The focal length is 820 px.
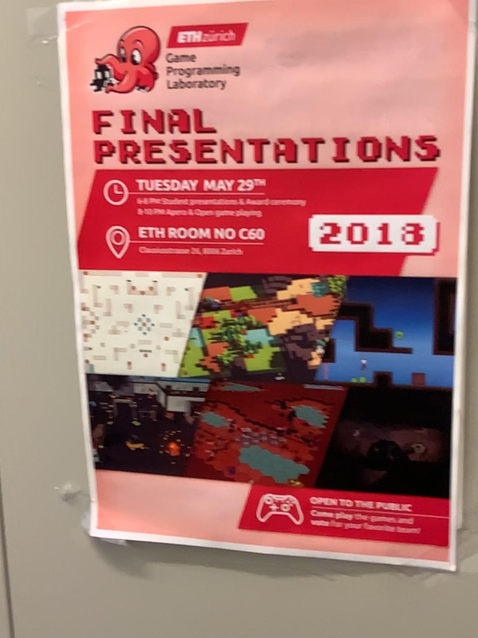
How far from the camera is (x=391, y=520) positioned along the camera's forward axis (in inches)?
24.6

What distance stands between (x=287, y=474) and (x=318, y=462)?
3 cm

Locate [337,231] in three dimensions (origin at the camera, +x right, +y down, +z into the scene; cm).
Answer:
(7, -6, 58)

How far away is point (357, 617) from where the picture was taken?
0.65 metres

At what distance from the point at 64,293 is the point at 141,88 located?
6.8 inches

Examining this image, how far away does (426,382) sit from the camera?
23.3 inches

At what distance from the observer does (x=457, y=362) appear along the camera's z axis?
1.92 ft

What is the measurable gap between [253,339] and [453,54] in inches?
9.7

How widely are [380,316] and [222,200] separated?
143 mm

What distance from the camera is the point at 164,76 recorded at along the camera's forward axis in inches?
23.4

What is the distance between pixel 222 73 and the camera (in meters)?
0.58

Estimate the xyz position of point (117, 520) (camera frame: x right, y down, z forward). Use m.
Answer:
(-0.10, 0.17, 0.69)

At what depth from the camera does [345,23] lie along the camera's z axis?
21.8 inches

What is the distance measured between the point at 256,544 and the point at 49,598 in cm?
21

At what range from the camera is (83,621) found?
725mm

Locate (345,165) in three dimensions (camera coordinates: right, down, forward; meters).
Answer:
(0.08, -0.11, 0.57)

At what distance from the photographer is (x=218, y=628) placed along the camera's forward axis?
2.26ft
